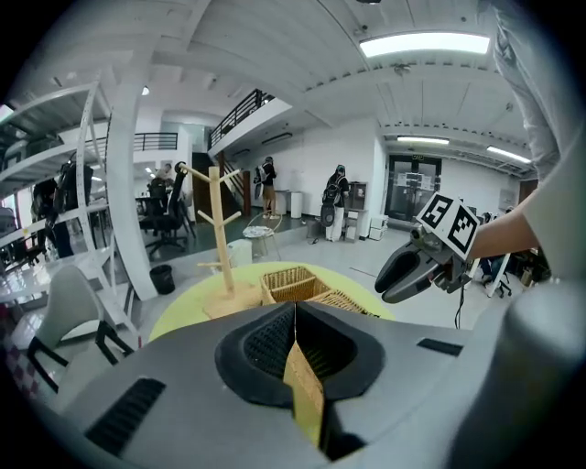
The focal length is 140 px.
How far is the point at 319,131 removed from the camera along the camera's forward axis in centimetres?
304.4

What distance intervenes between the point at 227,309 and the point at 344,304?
10.85 inches

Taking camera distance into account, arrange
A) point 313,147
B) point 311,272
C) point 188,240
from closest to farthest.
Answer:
point 311,272 → point 188,240 → point 313,147

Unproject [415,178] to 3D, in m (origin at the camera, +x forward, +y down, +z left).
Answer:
(3.638, -1.897, -4.177)

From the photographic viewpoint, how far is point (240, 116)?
3.395 metres

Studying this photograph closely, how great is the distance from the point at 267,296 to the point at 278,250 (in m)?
2.151

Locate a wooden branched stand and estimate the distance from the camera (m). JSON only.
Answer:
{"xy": [220, 229], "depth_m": 0.285}

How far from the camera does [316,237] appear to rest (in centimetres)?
308.5

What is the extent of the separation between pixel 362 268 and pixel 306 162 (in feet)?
9.880

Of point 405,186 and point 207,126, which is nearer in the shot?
point 405,186

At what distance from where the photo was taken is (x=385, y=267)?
23.1 cm

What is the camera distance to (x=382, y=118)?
224.7 cm

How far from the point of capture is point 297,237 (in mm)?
2807

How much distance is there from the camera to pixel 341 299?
248mm

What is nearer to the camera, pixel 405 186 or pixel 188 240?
pixel 188 240

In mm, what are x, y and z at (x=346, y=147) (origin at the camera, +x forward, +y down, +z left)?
(2740, -1948, -1213)

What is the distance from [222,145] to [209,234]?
3.706m

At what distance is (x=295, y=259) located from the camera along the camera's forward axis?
83.07 inches
